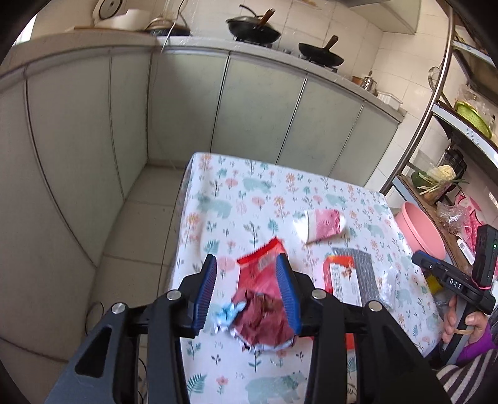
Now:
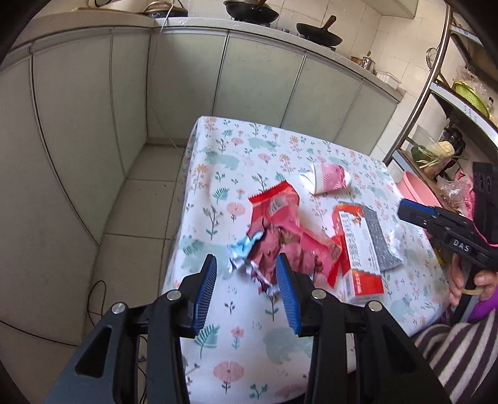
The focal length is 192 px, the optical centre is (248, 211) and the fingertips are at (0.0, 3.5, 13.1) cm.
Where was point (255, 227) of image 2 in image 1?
[240, 295]
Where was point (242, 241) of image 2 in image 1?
[227, 307]
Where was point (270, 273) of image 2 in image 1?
[252, 338]
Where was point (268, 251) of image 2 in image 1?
[249, 322]
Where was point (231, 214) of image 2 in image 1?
[220, 269]
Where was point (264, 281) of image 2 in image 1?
[246, 343]
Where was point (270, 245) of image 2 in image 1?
[251, 316]
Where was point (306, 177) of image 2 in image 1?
[299, 223]
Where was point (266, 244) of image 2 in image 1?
[248, 314]
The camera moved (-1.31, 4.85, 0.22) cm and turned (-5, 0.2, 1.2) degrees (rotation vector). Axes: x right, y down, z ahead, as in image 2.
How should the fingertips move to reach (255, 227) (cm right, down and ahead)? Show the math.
Same point in image 1: (240, 295)
Lens distortion: too large to triangulate
Depth by eye ≈ 15.8 cm
Right of the camera = (x - centre x) * depth / focal length = (255 - 248) * 15.8 / 192 = 0.6 cm
Down from the camera = (y - centre y) * depth / focal length = (227 - 211) * 15.8 / 192 = 1.3 cm
From the fingertips = (right, down, depth) - fingertips = (0.6, 1.3, 15.8) - (0.0, 3.5, 13.1) = (0.6, -2.2, 2.7) cm
Would the fingertips close on that exact spot? no
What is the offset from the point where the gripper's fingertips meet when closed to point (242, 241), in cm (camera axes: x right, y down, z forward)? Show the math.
Same point in image 1: (227, 307)
Lens distortion: too large to triangulate
Depth by eye ≈ 15.8 cm
Right of the camera = (x - centre x) * depth / focal length = (242 - 248) * 15.8 / 192 = -0.5 cm
Down from the camera = (y - centre y) * depth / focal length = (241 - 211) * 15.8 / 192 = 2.5 cm
From the fingertips = (right, down, depth) - fingertips = (-0.5, 2.5, 15.8) - (0.0, 3.5, 13.1) = (-0.5, -1.0, 2.7) cm
Would the fingertips close on that exact spot? no
